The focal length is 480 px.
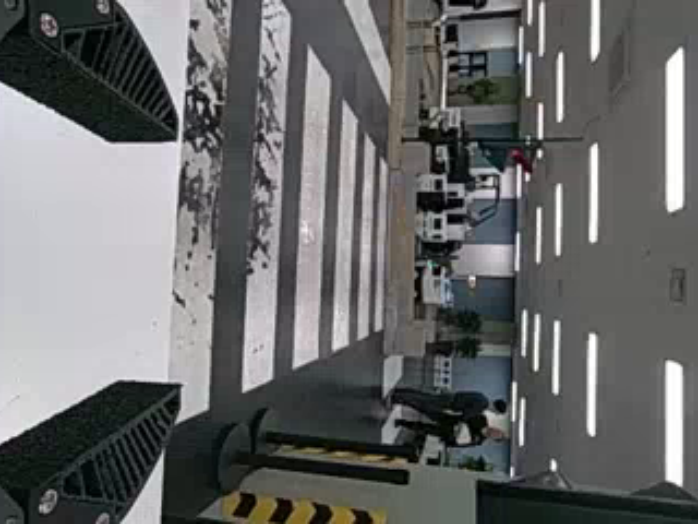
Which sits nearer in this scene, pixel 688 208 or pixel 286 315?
pixel 286 315

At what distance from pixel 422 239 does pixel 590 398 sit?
14.025ft

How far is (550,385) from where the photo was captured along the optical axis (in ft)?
27.15

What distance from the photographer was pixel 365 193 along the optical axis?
507.8cm

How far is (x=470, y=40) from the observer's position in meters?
10.94

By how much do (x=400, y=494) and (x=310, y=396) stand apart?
1.27 meters

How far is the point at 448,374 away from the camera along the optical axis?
41.001ft

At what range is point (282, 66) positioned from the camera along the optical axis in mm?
2839

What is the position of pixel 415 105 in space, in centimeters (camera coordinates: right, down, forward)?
(104.9, -246.2, 745.0)

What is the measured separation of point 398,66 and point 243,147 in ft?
15.67

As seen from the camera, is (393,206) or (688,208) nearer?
(688,208)

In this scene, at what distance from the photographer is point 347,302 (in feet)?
14.80

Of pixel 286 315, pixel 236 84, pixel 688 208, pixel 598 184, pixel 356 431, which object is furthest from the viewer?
pixel 598 184

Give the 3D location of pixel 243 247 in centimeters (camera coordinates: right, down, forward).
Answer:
(-53.9, -7.2, 242.3)

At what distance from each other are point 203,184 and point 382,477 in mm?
1510

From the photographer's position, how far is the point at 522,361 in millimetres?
11658

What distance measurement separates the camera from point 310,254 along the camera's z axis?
11.279 feet

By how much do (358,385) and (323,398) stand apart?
1.30 metres

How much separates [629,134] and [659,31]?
1.00m

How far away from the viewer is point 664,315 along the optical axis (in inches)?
149.37

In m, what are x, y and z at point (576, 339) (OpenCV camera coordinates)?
(3.197, 1.089, 6.605)

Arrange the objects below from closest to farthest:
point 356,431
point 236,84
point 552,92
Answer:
1. point 236,84
2. point 356,431
3. point 552,92

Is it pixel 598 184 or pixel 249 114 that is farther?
pixel 598 184
